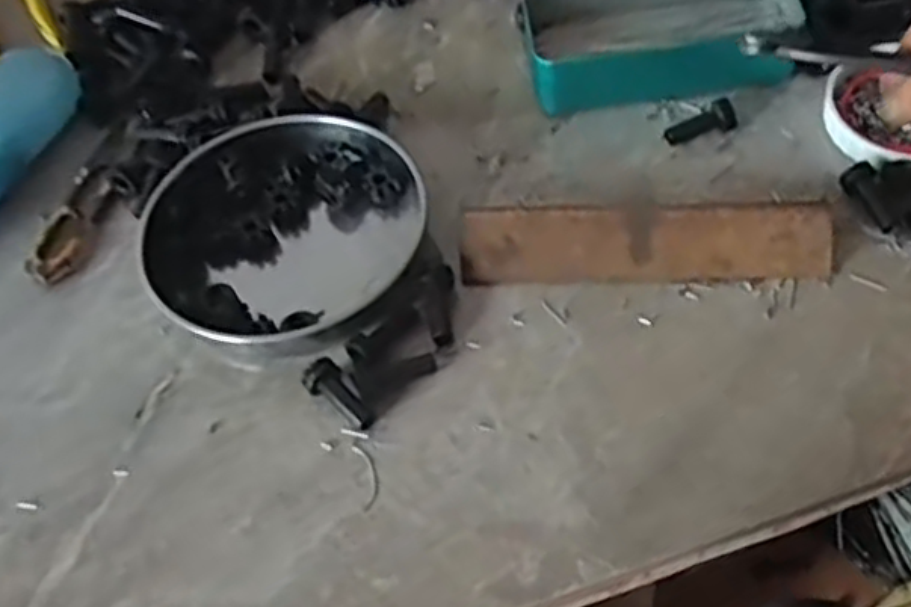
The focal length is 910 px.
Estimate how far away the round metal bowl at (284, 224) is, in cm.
45.9
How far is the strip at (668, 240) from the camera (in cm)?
44.5
